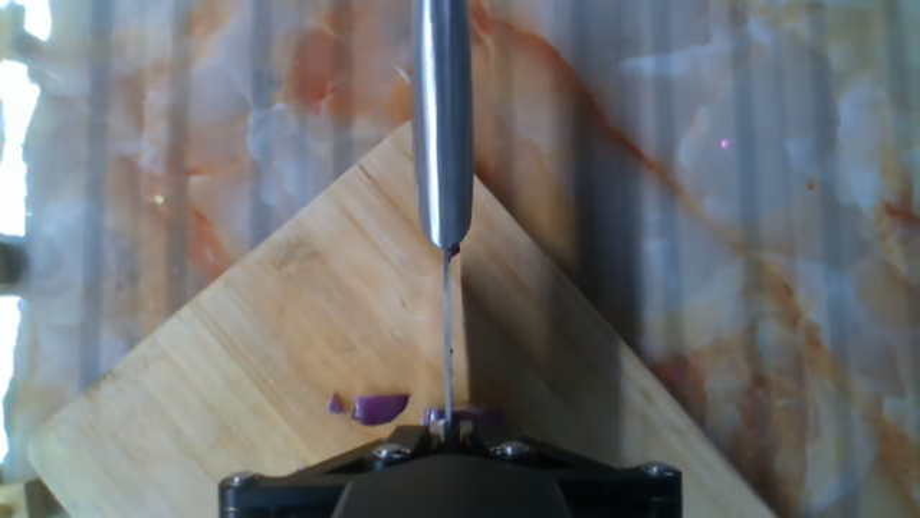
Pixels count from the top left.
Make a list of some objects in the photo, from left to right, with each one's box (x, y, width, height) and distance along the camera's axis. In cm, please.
wooden cutting board: [30, 127, 740, 391], 29.7 cm
purple onion piece: [351, 394, 59, 32], 29.2 cm

